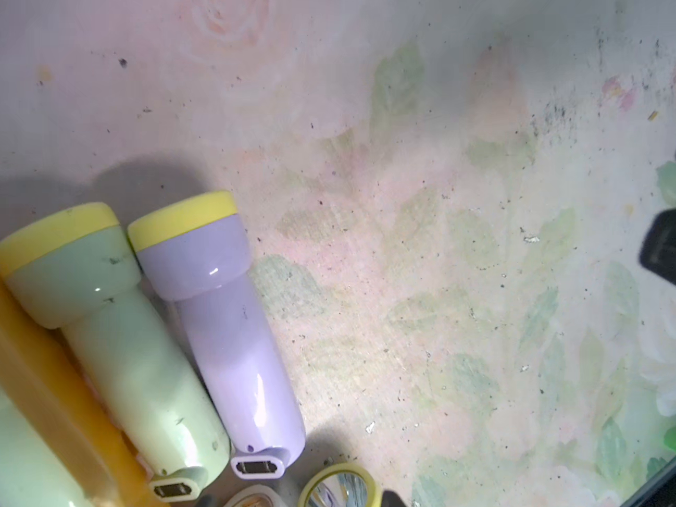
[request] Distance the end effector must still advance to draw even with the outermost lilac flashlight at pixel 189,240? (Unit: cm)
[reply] 6.6
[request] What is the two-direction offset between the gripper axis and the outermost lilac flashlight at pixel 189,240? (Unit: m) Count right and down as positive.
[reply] [-0.042, -0.046]
